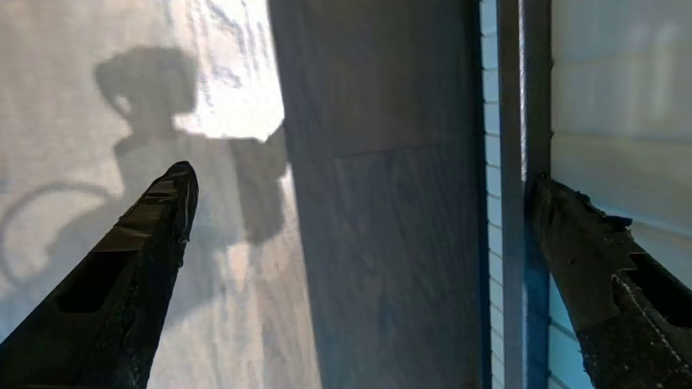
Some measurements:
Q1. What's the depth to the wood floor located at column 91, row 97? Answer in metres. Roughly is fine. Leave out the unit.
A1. 0.34

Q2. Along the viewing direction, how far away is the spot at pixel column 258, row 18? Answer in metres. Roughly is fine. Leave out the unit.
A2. 0.36

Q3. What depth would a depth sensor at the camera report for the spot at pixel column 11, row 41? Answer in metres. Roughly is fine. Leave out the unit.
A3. 0.32

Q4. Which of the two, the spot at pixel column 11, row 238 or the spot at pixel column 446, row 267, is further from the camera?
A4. spot at pixel column 446, row 267

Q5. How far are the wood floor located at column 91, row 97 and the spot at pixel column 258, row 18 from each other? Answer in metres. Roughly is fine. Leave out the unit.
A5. 0.15

